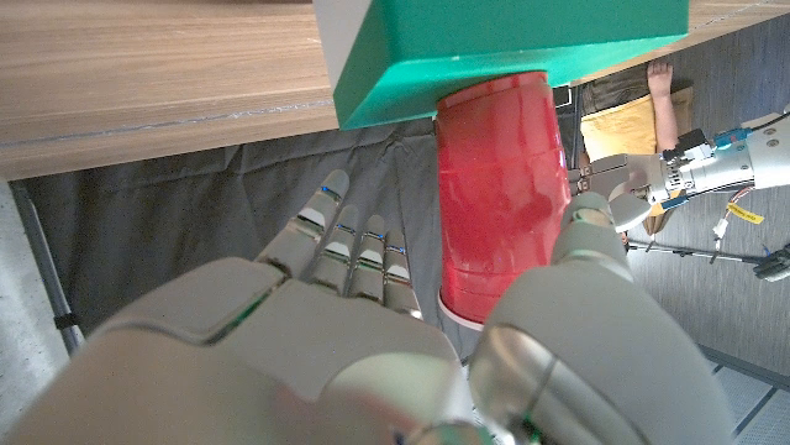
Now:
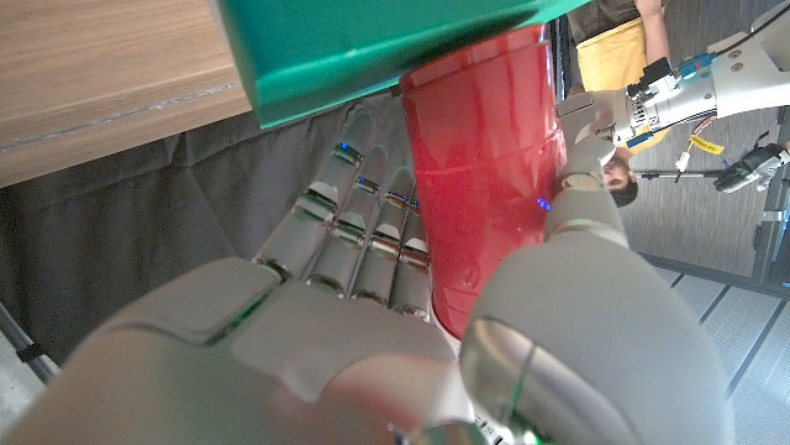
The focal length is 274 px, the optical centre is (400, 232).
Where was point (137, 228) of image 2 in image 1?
[185, 220]
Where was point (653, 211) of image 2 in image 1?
[686, 291]
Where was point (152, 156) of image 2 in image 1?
[212, 160]
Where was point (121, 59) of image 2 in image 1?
[229, 70]
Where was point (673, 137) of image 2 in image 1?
[707, 216]
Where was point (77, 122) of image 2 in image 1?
[172, 119]
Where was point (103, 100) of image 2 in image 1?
[199, 103]
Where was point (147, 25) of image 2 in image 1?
[260, 45]
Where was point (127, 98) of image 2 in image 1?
[217, 104]
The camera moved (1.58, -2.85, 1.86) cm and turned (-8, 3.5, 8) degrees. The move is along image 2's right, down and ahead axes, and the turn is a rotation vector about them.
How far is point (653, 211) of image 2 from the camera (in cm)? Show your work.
Match in image 1: (686, 291)
Lens distortion: small
With the camera's turn undone = (686, 291) rotated by (8, -3.5, -8) degrees = (653, 214)
Parallax in y = 214 - 211 = 3 px, too small to triangulate
Depth by eye ~ 187.3 cm
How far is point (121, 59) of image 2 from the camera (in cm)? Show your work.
Match in image 1: (229, 70)
Lens distortion: small, but non-square pixels can throw off triangulation
Depth by eye ~ 20.7 cm
